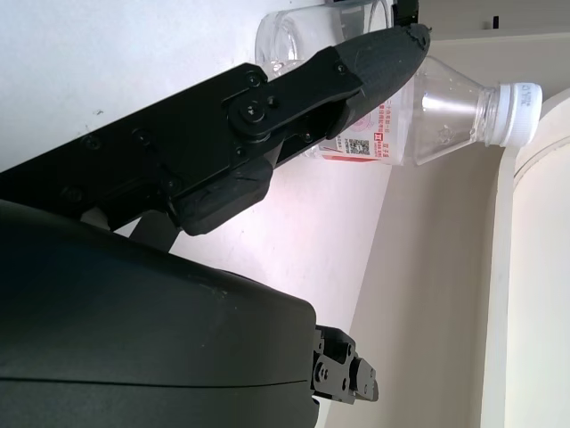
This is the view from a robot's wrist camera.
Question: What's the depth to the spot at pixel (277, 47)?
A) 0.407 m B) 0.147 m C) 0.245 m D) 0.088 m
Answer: C)

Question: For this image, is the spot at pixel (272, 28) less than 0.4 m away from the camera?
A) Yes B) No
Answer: A)

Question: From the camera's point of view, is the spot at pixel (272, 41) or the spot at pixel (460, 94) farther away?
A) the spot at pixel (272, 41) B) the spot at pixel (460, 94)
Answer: A)

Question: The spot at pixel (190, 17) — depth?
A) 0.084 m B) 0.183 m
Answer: B)

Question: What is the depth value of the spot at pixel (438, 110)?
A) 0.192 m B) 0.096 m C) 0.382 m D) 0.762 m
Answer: A)

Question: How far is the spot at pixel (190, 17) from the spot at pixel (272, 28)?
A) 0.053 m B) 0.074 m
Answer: B)

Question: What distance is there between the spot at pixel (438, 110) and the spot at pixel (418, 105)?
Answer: 0.011 m.

